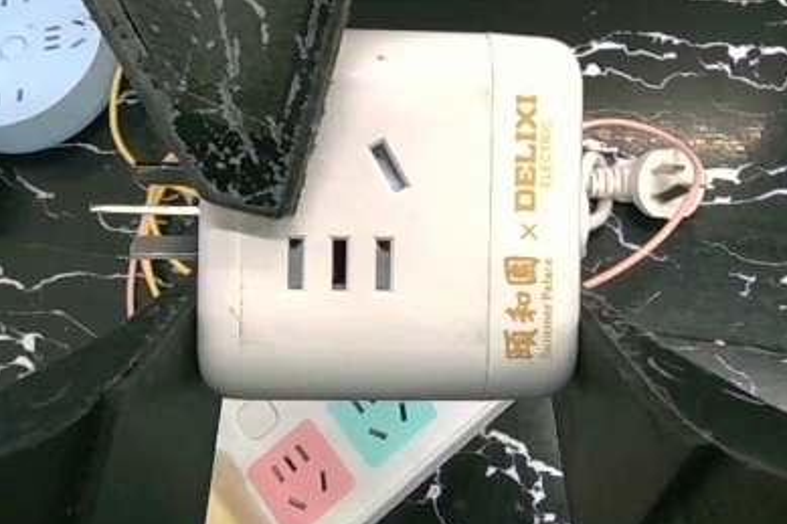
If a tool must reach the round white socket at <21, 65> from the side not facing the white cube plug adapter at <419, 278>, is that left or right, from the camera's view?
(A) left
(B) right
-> (A) left
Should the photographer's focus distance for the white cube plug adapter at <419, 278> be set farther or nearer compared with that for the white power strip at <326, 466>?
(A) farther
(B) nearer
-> (B) nearer
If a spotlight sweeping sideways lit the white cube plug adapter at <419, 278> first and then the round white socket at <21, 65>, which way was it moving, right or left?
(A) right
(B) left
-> (B) left
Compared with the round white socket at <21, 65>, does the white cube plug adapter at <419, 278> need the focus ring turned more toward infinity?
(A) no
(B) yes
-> (A) no
